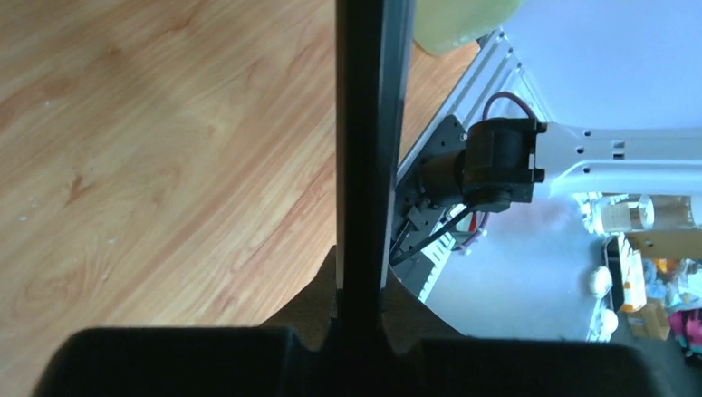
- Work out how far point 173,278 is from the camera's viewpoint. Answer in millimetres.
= 317
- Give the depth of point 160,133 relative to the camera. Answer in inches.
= 12.7
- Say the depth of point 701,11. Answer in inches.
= 18.7
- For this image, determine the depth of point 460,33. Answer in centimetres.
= 47.5
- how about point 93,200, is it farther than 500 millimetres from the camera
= no
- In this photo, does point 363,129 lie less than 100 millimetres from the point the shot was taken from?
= yes
